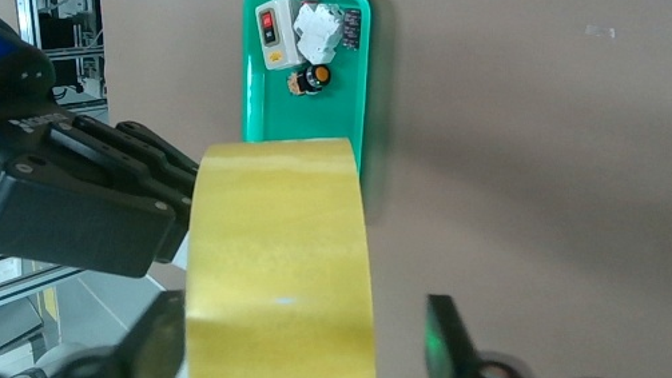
Prompt: How far the fingers are from the tape at pixel (281, 338)?
A. 0.7 inches B. 1.1 inches
Response: B. 1.1 inches

